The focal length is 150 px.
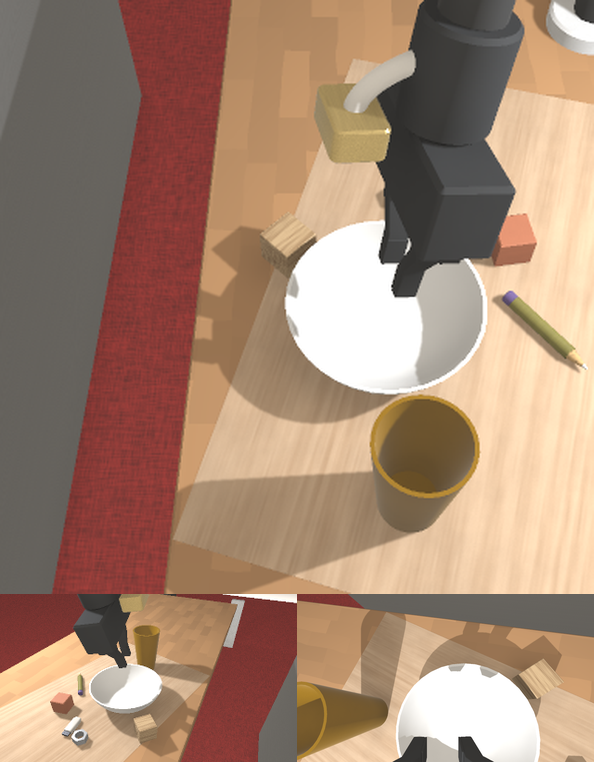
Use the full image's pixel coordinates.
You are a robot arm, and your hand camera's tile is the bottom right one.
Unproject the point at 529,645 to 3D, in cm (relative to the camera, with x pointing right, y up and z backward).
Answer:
(12.2, 4.8, -21.8)

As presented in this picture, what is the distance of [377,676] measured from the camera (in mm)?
257

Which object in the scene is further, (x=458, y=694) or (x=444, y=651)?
(x=444, y=651)

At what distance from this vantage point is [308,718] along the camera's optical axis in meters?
0.17

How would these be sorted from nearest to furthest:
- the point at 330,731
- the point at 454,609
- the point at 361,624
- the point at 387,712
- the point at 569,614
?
the point at 330,731, the point at 387,712, the point at 361,624, the point at 569,614, the point at 454,609

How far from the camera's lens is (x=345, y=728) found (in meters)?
0.15

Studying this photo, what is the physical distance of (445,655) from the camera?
0.24 m

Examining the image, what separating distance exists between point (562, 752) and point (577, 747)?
20 mm

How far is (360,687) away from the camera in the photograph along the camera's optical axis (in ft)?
0.85

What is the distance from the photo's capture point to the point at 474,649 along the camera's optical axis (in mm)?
233

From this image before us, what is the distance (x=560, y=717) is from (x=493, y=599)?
63.9cm

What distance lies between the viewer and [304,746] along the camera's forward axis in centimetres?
15.4

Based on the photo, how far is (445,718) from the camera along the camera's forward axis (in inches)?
8.65

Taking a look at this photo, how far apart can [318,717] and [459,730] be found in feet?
0.59

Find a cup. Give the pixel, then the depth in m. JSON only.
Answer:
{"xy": [338, 716], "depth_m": 0.144}

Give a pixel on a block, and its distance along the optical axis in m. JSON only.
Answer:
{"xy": [537, 680], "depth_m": 0.176}

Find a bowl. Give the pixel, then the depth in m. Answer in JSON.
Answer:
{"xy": [469, 713], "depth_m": 0.214}

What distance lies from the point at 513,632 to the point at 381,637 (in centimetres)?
22.0

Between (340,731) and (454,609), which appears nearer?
(340,731)

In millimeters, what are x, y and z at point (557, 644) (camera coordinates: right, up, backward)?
(157, 47, -211)
